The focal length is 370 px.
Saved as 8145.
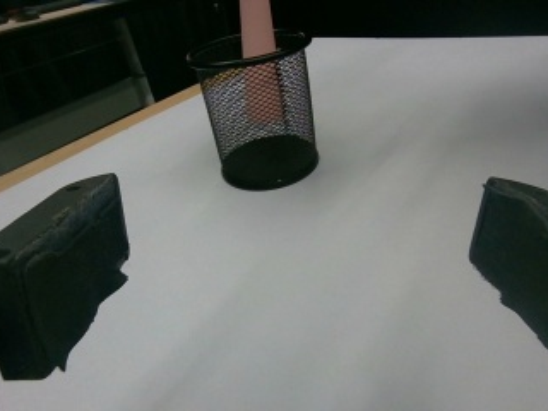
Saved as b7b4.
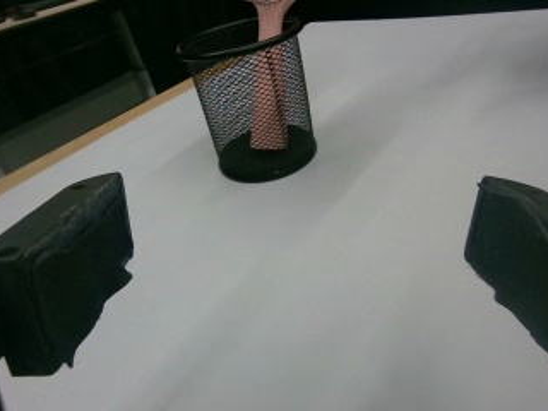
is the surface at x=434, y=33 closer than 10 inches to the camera No
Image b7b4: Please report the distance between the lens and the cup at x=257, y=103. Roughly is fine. The range from the camera to the cup at x=257, y=103 is 10 inches.
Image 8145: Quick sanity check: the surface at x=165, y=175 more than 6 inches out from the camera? Yes
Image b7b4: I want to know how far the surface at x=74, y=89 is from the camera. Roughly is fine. The surface at x=74, y=89 has a depth from the camera of 65 inches.
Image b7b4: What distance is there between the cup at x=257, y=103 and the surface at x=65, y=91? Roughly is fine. In the real scene, the cup at x=257, y=103 and the surface at x=65, y=91 are separated by 68 inches, point to point.
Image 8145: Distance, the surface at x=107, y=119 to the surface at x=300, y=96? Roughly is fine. The straight-line distance between the surface at x=107, y=119 and the surface at x=300, y=96 is 68 inches.
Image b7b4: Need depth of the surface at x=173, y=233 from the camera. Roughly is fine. Relative to the camera, the surface at x=173, y=233 sits at a depth of 10 inches.
